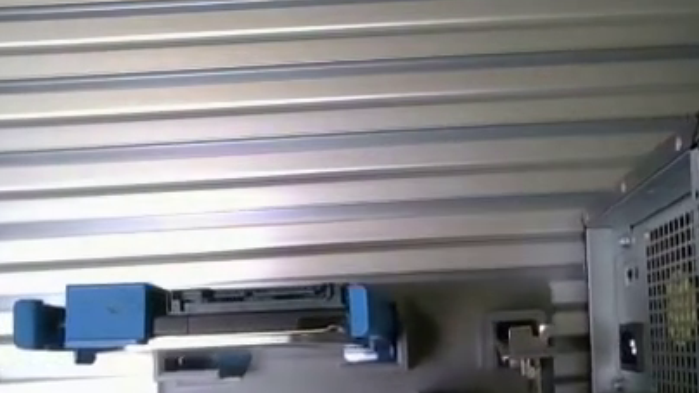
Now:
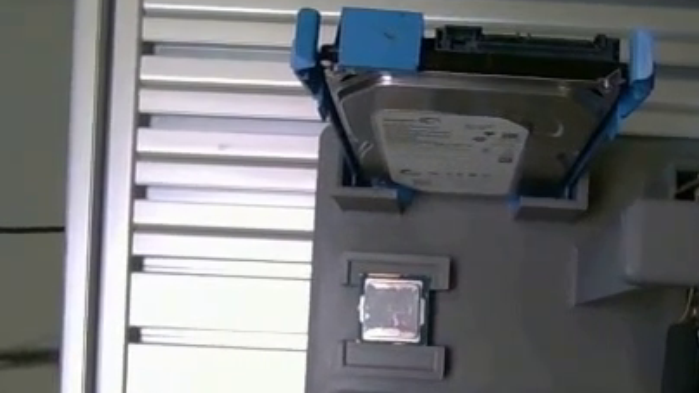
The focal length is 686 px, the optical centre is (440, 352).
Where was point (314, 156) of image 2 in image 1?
hidden
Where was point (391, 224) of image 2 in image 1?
[229, 391]
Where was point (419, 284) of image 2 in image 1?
out of view
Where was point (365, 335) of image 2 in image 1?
out of view
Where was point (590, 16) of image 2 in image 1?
[412, 157]
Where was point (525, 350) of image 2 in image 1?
out of view
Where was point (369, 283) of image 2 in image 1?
out of view
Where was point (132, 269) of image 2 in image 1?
out of view
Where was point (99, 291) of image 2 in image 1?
out of view
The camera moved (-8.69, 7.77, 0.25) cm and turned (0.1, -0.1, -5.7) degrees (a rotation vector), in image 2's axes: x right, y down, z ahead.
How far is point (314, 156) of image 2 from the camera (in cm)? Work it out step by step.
In image 1: hidden, so can't triangulate
Estimated depth ≈ 37.5 cm
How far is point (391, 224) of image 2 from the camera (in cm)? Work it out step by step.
In image 1: (229, 391)
Lens distortion: small
With the camera's turn undone = (229, 391) rotated by (-0.1, 0.1, 5.7) degrees = (227, 371)
Disparity in x = 227 - 391 = -164 px
Pixels from centre = 227 - 440 = -213 px
Depth = (focal length × move right - pixels from centre × move ahead) / disparity = (686 × (-8.69) - (-213) × 0.25) / (-164) = (-5961.34 - (-53.25)) / (-164) = -5908.09 / (-164) = 36.0 cm
